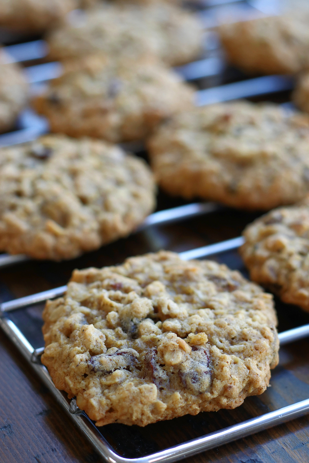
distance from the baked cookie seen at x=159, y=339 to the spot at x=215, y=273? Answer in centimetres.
3.9 cm.
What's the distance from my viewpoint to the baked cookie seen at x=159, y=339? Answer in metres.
0.231 m.
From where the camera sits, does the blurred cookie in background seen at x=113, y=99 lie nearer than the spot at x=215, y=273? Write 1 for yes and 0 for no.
0
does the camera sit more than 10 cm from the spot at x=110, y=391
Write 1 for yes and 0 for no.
1
